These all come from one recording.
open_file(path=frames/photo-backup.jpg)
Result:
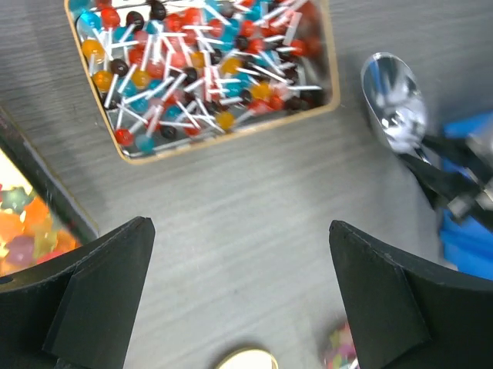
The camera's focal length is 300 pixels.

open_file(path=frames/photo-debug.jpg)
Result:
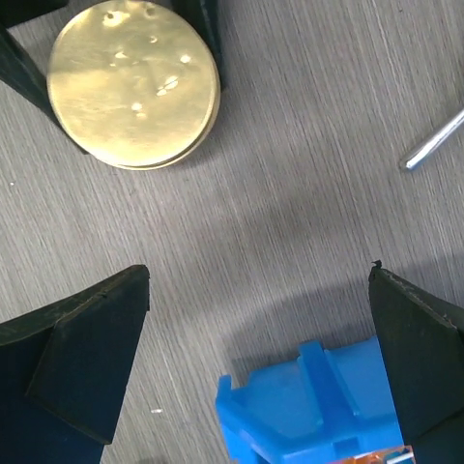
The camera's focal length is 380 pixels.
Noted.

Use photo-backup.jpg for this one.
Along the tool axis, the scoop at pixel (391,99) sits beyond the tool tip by 19.9 cm.
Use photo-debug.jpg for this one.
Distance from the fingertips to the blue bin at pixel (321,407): 9.1 cm.
